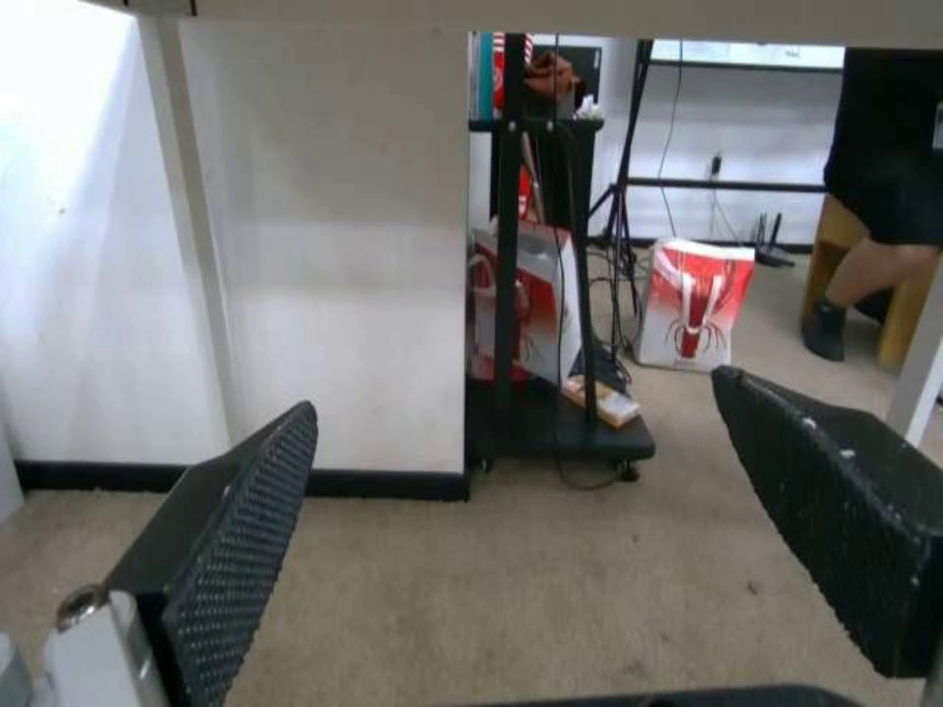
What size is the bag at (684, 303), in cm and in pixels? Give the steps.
Physical size ≈ 27.2 cm
Edges: (645, 296), (737, 314)
Size in pixels = √((737 - 645)² + (314 - 296)²) = 94 px
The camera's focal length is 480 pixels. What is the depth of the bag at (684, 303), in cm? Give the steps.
Distance = focal length × physical size / size in pixels = 480 × 27.2 / 94 = 138.9 cm
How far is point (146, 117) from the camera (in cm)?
77.2
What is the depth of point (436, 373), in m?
0.92
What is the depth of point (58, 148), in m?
0.79
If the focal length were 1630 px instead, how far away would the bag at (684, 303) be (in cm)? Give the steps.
Distance = focal length × physical size / size in pixels = 1630 × 27.2 / 94 = 471.7 cm
